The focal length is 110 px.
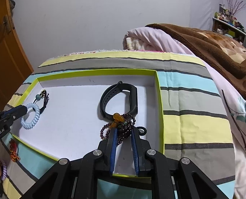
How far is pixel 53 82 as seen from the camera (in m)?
0.218

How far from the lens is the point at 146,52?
281 millimetres

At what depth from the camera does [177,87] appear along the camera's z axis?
18.0 centimetres

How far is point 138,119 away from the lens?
14.9 cm

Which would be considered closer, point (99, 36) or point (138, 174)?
point (138, 174)

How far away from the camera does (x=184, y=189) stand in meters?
0.040

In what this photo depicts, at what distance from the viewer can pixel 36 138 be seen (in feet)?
0.451

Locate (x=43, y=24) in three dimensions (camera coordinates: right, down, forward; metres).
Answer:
(-0.806, -0.785, 0.712)

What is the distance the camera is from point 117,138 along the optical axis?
120 millimetres

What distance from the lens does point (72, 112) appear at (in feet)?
0.552

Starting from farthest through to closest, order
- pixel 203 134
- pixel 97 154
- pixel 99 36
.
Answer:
pixel 99 36
pixel 203 134
pixel 97 154

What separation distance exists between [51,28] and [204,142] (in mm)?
1340

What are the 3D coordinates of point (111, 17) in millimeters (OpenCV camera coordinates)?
(-117, -856, 919)

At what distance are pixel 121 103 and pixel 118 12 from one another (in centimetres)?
116.8

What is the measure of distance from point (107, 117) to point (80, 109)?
5.4 centimetres

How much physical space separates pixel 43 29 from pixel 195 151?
1377 mm

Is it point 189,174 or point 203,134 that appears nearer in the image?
point 189,174
